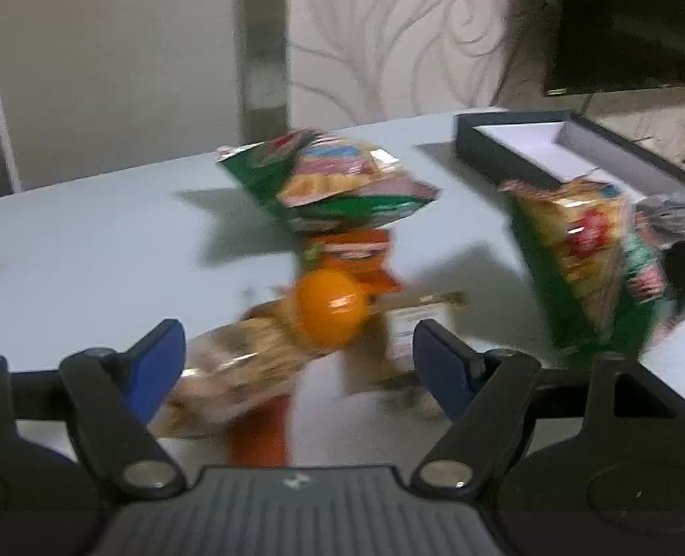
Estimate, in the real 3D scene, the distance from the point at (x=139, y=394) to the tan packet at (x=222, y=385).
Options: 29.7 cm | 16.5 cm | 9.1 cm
9.1 cm
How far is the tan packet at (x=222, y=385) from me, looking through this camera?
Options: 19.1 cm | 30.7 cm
19.1 cm
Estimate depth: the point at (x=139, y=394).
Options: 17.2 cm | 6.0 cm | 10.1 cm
10.1 cm
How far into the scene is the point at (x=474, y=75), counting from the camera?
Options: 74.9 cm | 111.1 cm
74.9 cm
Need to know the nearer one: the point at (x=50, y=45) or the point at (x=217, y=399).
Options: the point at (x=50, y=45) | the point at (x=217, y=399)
the point at (x=217, y=399)
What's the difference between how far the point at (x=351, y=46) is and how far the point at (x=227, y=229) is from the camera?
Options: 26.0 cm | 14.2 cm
26.0 cm
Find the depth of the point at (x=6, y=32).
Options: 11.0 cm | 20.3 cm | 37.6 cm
37.6 cm
